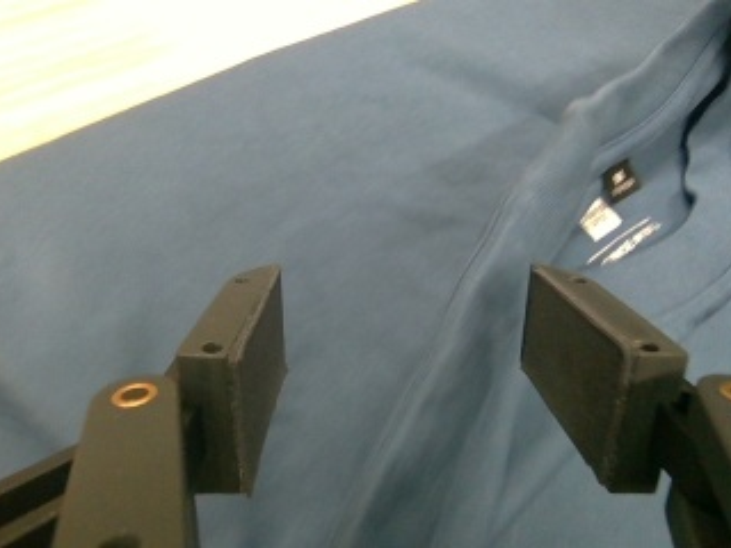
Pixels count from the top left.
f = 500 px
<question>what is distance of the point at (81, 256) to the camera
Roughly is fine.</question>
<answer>18 cm.</answer>
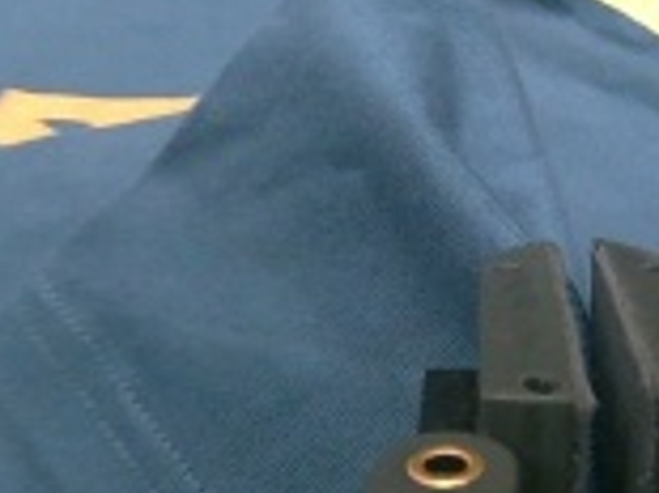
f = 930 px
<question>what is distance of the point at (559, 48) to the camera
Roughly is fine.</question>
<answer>29 cm.</answer>
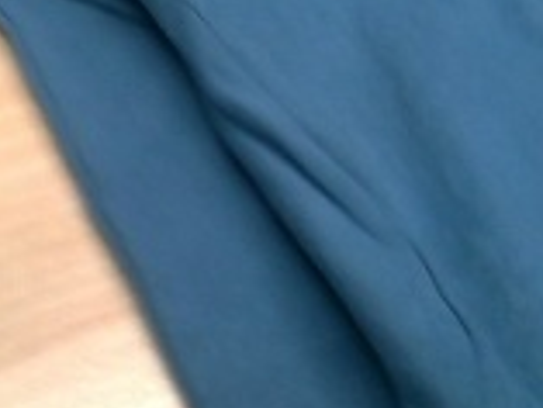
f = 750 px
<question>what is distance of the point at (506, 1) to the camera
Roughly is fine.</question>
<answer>25 cm.</answer>
